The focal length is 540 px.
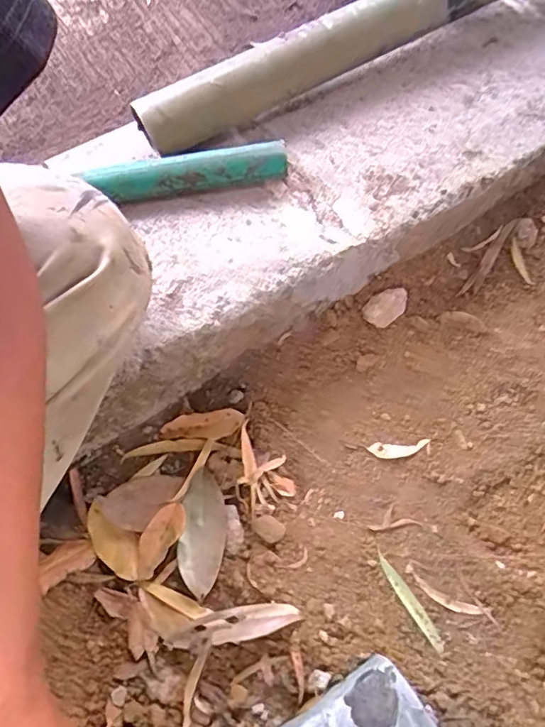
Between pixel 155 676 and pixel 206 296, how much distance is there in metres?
0.31

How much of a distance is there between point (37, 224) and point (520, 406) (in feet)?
1.50

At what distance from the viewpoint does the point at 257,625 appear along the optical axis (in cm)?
43.3

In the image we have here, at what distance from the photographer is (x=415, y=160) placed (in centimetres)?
52.2

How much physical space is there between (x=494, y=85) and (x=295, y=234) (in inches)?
12.06

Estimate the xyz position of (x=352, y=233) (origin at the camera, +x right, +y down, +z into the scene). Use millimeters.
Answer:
(73, -118, 489)

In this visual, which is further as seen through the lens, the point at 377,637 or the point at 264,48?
the point at 264,48

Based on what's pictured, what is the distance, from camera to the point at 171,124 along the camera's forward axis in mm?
492

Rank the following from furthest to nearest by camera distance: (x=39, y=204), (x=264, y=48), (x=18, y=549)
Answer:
(x=264, y=48) > (x=39, y=204) > (x=18, y=549)

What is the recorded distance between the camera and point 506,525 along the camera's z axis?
48.9 cm

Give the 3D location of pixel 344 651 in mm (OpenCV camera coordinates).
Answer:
(58, 233, 435)

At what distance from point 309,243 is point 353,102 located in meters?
0.19

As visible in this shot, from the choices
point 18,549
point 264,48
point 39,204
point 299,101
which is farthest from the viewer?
point 299,101

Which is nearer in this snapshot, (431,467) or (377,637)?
(377,637)

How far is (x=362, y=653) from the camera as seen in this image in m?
0.44

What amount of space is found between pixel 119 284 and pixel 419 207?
297 millimetres

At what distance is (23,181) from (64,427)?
0.16 metres

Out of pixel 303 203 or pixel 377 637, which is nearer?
pixel 377 637

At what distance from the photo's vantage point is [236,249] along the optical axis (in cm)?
47.7

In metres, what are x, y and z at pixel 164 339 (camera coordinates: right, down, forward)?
(-0.088, -0.020, 0.441)

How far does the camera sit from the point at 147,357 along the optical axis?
0.44m

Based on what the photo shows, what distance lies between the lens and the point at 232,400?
0.53m

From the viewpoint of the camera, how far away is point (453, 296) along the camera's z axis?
1.865 ft
